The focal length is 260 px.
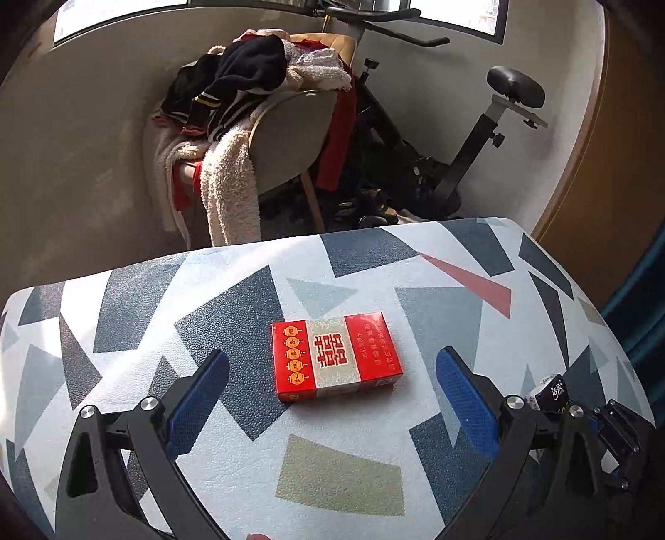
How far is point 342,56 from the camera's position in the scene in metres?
0.552

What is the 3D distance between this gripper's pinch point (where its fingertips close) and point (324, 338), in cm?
5.2

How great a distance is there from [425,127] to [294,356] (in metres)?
1.119

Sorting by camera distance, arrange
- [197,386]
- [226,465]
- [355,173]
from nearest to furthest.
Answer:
1. [197,386]
2. [226,465]
3. [355,173]

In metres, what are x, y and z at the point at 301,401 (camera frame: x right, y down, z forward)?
(-0.021, 0.090, 0.168)

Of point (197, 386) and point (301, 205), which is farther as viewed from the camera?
point (301, 205)

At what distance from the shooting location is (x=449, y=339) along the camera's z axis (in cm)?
21.2

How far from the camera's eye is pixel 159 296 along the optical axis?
0.214 m

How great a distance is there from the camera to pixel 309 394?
0.525 ft

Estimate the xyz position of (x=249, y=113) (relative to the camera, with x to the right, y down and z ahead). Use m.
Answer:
(-0.181, -0.364, 0.468)

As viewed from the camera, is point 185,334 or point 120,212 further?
point 120,212

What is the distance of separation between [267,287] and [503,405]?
8.37 inches

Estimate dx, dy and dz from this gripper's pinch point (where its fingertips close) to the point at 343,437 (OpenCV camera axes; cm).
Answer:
(0.9, 7.7, 2.1)

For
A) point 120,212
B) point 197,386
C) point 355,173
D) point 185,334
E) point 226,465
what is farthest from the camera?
point 355,173

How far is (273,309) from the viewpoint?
0.222 metres

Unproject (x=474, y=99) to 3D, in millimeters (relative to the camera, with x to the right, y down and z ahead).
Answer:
(568, -700, 714)

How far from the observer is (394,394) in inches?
6.95

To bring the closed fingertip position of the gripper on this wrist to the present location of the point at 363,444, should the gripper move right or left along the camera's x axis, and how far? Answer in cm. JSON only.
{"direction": "right", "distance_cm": 2.3}

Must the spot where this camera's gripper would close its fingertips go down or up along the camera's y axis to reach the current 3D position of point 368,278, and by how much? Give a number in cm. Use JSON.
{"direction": "up", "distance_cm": 3.3}

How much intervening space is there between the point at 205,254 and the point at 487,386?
0.279 m

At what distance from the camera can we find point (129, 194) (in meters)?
0.680

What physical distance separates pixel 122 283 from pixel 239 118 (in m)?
0.455

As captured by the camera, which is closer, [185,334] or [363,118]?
[185,334]

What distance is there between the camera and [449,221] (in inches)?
13.95

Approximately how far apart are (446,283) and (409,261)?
0.159 feet

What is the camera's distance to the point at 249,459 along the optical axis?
0.133 m

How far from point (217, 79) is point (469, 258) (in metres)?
0.590
